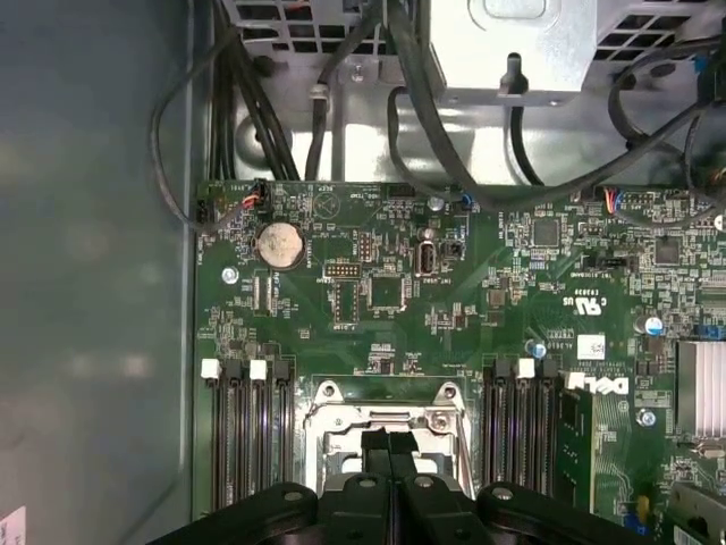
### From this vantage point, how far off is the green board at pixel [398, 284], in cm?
21.0 cm

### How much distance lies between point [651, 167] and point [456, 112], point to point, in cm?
10.2 cm

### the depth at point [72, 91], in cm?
12.0 cm

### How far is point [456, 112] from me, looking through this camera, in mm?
224 mm

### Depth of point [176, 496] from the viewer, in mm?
196 mm

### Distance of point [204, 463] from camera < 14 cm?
No

